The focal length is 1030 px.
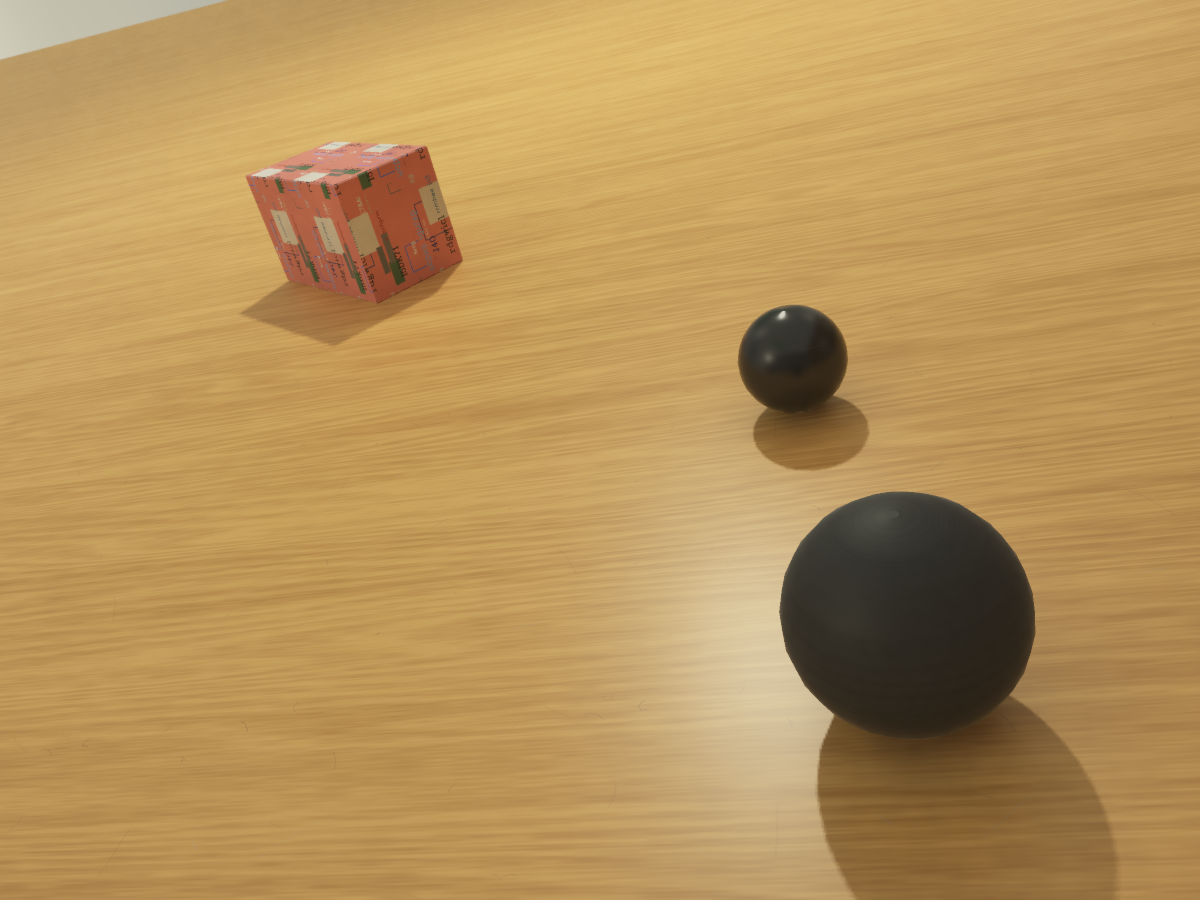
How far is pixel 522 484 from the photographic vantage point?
0.388 metres

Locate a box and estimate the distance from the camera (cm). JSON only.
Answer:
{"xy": [357, 218], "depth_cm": 58.1}

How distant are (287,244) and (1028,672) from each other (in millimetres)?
537

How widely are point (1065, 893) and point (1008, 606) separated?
0.185 ft

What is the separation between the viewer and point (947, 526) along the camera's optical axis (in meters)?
0.222

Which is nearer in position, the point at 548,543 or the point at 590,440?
the point at 548,543

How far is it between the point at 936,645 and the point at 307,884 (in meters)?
0.159

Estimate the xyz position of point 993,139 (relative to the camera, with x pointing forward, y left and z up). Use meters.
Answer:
(0.597, -0.228, 0.180)

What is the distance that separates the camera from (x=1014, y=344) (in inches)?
15.39

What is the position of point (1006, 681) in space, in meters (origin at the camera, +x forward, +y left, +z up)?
(0.220, -0.087, -0.049)

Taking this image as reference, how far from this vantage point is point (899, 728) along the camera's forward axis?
8.81 inches

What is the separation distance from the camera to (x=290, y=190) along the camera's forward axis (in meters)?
0.612

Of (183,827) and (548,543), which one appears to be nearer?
(183,827)

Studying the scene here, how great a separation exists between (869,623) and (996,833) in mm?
53

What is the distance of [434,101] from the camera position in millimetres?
1142

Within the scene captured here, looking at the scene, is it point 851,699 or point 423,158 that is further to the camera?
point 423,158

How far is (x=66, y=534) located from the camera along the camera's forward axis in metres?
0.442

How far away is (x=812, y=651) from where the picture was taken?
8.92 inches
